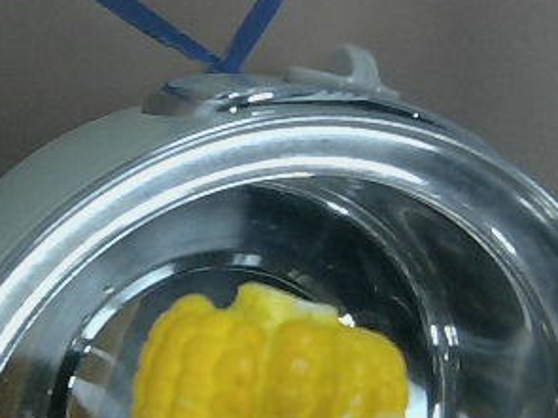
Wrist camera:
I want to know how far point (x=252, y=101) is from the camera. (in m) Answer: 0.246 metres from the camera.
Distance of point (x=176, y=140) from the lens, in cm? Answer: Roughly 23.1 centimetres from the viewpoint.
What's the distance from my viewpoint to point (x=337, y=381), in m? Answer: It's 0.150 metres away.
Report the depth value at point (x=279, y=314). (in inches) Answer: Roughly 6.3 inches from the viewpoint.
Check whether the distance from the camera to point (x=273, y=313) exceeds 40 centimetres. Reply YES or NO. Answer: NO
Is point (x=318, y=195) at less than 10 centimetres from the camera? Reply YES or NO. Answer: NO
